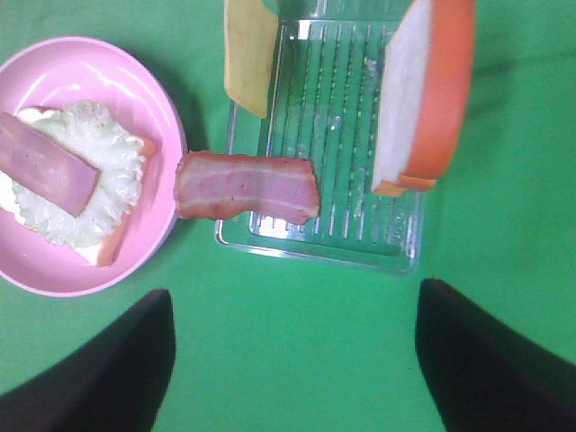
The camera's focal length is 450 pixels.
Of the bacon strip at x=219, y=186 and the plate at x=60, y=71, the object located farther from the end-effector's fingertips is the plate.
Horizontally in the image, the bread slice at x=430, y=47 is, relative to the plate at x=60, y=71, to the right.
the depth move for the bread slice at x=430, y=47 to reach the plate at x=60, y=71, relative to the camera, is farther
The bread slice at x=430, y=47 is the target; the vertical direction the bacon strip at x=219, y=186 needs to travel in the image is up.
